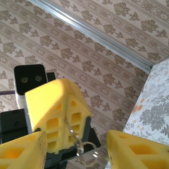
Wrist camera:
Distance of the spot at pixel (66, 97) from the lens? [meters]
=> 0.097 meters
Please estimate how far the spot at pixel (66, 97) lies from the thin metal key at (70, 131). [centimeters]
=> 3.3 centimeters
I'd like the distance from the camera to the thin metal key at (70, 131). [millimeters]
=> 112 millimeters
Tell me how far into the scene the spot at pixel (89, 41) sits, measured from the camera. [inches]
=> 31.2 inches
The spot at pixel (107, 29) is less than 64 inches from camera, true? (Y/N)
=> Y
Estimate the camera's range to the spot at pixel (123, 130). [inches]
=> 24.7 inches
